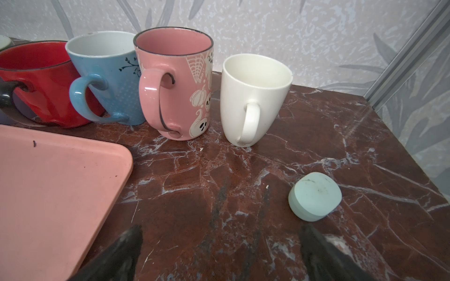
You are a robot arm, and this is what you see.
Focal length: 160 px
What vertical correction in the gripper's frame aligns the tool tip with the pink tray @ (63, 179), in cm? down 3.0
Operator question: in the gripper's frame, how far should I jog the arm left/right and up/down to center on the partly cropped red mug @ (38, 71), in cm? left 19.6 / up 7.4
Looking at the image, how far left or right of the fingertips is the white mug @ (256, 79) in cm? right 5.6
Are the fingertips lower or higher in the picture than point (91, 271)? higher
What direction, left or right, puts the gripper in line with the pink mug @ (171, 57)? left
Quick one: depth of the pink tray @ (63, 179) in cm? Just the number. 18.2
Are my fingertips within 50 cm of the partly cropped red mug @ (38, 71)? yes
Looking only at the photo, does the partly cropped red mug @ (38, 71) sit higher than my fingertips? yes
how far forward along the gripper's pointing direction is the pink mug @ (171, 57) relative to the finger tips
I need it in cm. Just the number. 10.4
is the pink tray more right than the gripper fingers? no
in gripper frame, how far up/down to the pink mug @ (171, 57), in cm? up 8.7
